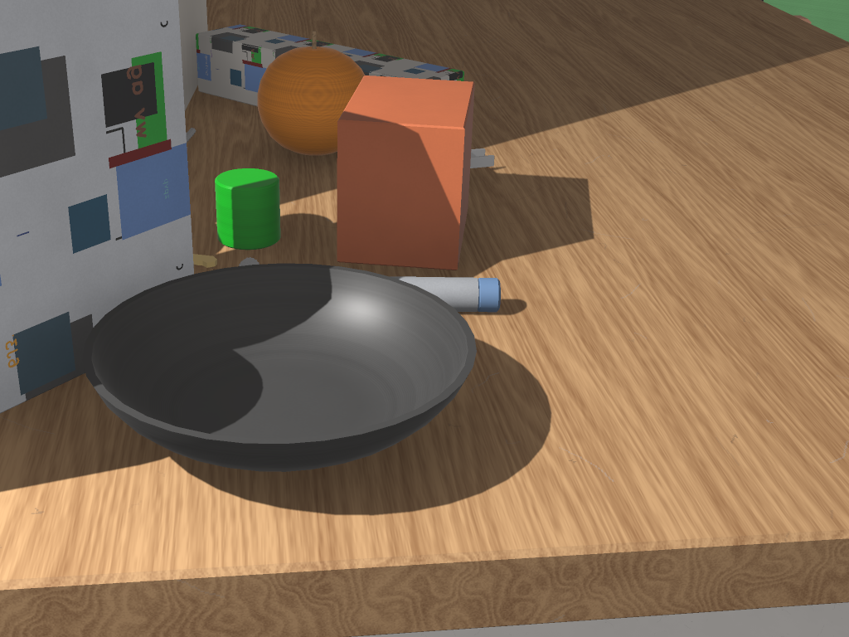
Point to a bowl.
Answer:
[279, 364]

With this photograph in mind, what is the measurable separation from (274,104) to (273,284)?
22.6cm

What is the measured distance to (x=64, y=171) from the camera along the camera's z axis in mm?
402

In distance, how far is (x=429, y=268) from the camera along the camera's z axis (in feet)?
1.771

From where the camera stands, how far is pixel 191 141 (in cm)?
70.4

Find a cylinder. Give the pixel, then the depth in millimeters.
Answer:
(248, 208), 542 millimeters

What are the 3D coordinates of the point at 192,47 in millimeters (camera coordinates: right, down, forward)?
(-162, -189, 797)

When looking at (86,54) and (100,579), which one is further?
(86,54)

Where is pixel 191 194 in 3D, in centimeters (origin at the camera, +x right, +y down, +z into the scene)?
(-12.6, -6.7, 61.9)

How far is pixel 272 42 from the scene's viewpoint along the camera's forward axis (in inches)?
30.39

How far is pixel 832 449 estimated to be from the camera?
1.336 ft

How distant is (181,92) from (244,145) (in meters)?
0.264

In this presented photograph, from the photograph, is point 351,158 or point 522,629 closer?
point 351,158

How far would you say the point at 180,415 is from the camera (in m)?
0.404

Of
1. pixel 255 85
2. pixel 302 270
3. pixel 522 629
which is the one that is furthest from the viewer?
pixel 522 629

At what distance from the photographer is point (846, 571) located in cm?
36.9

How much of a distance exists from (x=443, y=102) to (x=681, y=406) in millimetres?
198

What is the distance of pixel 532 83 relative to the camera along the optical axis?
86.3 cm

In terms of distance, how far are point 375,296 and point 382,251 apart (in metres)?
0.088
